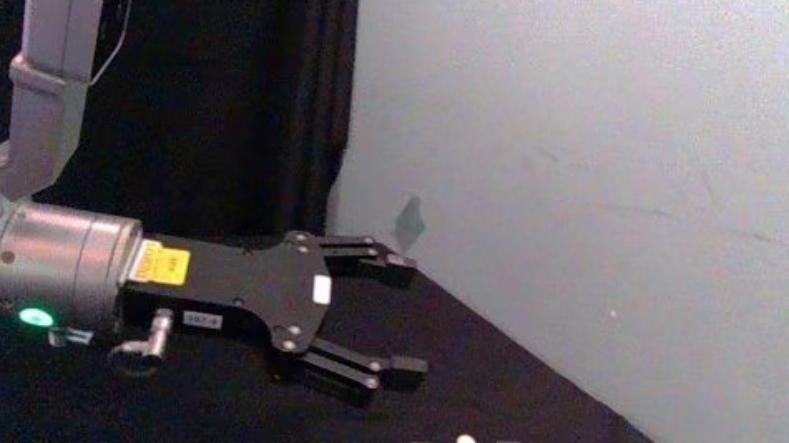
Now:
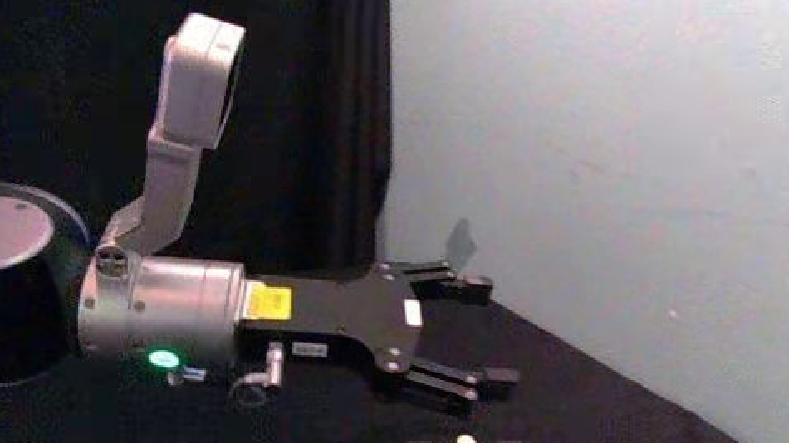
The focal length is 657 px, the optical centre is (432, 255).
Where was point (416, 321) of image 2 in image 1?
[323, 298]
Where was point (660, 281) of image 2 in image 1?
[603, 279]
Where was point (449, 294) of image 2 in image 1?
[367, 273]
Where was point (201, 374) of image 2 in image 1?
[87, 336]
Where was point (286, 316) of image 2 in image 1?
[180, 281]
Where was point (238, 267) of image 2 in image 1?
[130, 224]
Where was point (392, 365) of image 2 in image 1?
[289, 345]
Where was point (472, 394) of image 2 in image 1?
[373, 382]
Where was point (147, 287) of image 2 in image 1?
[19, 236]
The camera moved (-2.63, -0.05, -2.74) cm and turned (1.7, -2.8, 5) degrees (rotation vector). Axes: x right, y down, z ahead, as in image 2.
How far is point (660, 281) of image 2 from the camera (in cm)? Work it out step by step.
In image 1: (603, 279)
Lens distortion: small
Without the rotation = (603, 279) rotated by (-1.7, 2.8, -5) degrees = (640, 282)
Parallax in x = 640 - 660 = -20 px
Pixels from centre = 640 - 432 = 208 px
Depth = (focal length * move right - pixels from centre * move ahead) / parallax = (657 * (-2.63) - 208 * (-2.74)) / (-20) = (-1727.91 - (-569.92)) / (-20) = -1157.99 / (-20) = 57.9 cm
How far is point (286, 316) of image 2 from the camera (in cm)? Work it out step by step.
In image 1: (180, 281)
Lens distortion: small
Without the rotation = (180, 281) rotated by (-1.7, 2.8, -5) degrees = (220, 320)
Parallax in x = 220 - 286 = -66 px
Pixels from centre = 220 - 432 = -212 px
Depth = (focal length * move right - pixels from centre * move ahead) / parallax = (657 * (-2.63) - (-212) * (-2.74)) / (-66) = (-1727.91 - 580.88) / (-66) = -2308.79 / (-66) = 35.0 cm
